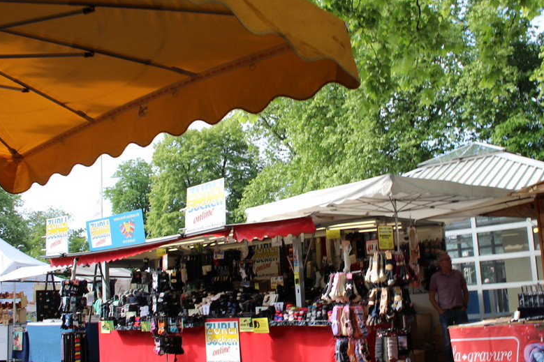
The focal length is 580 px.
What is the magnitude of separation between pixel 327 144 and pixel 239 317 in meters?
14.1

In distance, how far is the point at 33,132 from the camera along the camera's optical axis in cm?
390

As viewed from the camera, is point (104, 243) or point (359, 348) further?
point (104, 243)

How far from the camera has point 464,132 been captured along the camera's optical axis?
2374cm

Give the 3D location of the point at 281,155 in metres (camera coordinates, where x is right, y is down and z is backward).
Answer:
(0.59, -1.51, -34.18)

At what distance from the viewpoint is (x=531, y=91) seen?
22.7 meters

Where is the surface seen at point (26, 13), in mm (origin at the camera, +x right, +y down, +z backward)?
(-1172, -802, -2883)

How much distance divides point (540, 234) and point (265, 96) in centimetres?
797

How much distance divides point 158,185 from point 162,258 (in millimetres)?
28645

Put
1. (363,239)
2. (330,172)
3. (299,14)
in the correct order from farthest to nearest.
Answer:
(330,172), (363,239), (299,14)

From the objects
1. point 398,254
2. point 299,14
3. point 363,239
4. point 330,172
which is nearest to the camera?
point 299,14

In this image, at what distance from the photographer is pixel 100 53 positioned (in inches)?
124

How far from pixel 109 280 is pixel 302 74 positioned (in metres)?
13.1

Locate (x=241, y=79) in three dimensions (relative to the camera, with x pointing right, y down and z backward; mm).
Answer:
(-166, -552, -3197)

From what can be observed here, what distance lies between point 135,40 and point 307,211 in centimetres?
613

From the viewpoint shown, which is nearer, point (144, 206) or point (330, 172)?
point (330, 172)

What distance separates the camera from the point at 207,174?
3913 centimetres

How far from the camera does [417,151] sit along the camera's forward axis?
22.1 meters

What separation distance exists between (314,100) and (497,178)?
12.1 metres

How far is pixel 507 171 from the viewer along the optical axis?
42.9 ft

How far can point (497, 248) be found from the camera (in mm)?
14762

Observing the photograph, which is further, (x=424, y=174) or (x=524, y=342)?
(x=424, y=174)

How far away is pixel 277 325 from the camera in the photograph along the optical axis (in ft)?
31.8
